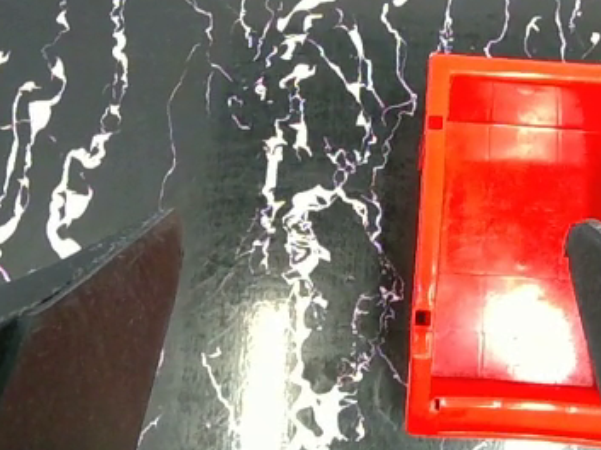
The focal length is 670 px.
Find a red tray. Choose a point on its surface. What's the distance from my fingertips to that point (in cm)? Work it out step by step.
Where the fingertips would meet: pixel (378, 234), depth ≈ 14.9 cm
Red tray: pixel (538, 149), depth ≈ 38.7 cm
Ahead = object depth - fingertip depth = 38.7 - 14.9 = 23.8 cm
Right of the fingertips ≈ 9.0 cm
Down from the fingertips ≈ -1.9 cm
Total distance = sqrt(ahead^2 + right^2 + down^2) = sqrt(23.8^2 + 9.0^2 + (-1.9)^2) = 25.5 cm
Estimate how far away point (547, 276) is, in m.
0.37
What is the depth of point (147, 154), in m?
0.39
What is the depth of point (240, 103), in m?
0.40
